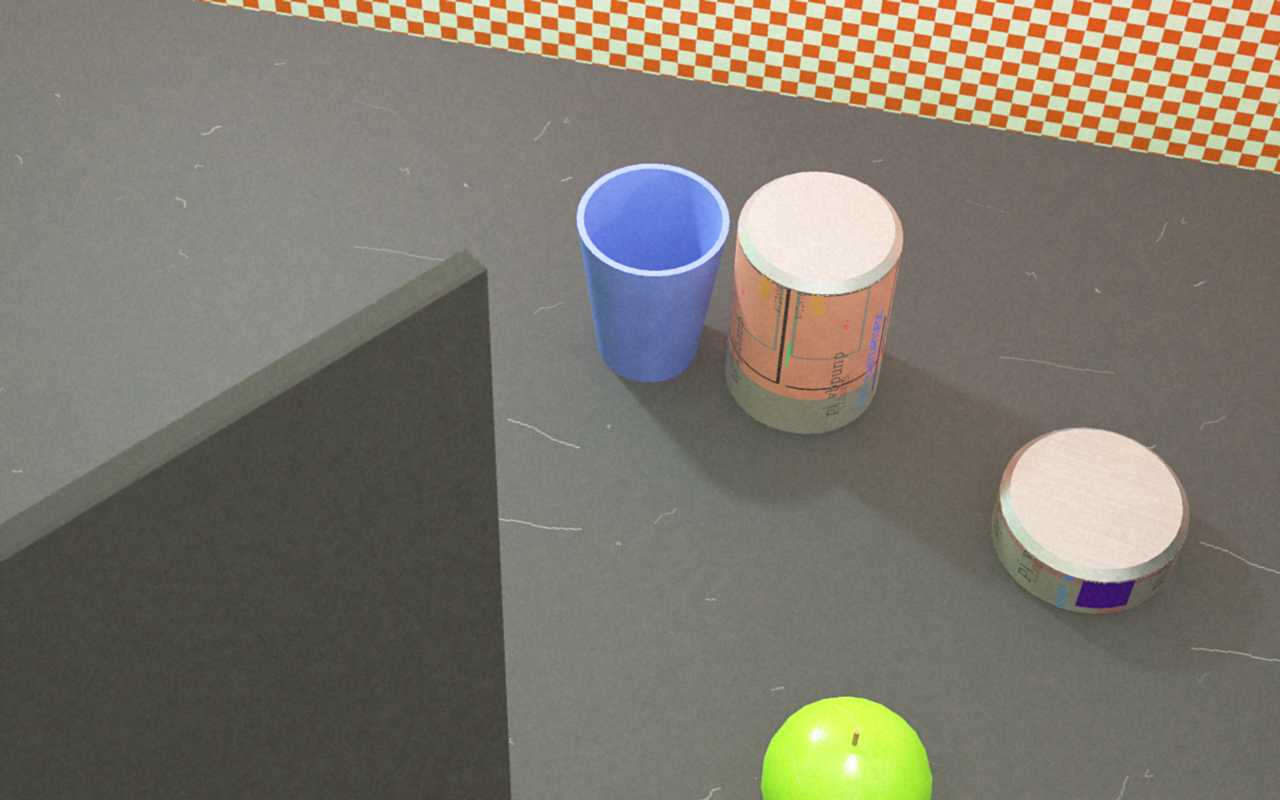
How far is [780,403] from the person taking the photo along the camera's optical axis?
1011 mm

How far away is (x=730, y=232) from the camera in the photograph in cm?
111.0

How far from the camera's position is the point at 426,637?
563 mm

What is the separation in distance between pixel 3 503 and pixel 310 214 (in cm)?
22.2

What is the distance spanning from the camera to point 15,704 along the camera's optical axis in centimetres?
45.7

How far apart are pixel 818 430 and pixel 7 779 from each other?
59.9cm

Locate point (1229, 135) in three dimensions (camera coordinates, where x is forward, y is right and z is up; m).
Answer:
(1.241, 0.339, 0.152)

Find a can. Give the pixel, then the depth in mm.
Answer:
(811,301), 950 mm

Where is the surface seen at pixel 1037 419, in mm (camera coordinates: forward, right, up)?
(1041, 191, -9)

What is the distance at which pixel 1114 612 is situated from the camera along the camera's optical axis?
968 mm

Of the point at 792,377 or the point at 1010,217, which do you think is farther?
the point at 1010,217

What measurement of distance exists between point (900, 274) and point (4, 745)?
0.700 m

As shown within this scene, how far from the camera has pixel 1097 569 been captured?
3.104ft

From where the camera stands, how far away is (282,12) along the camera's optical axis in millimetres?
1317

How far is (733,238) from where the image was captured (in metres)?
1.108

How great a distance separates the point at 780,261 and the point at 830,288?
0.025 metres

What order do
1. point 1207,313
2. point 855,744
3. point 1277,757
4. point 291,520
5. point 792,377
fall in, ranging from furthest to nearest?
point 1207,313, point 792,377, point 1277,757, point 855,744, point 291,520

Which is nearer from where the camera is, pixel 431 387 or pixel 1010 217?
pixel 431 387
